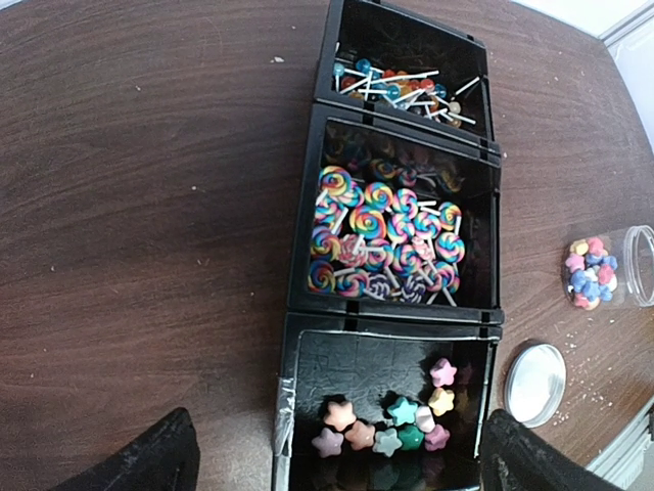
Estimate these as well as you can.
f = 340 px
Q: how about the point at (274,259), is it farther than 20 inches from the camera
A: No.
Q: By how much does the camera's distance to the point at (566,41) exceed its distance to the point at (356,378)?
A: Approx. 7.5 inches.
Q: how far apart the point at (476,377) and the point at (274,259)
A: Approx. 7.1 inches.
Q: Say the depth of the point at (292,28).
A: Approx. 11.3 inches.
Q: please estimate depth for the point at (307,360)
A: Approx. 9.5 inches.
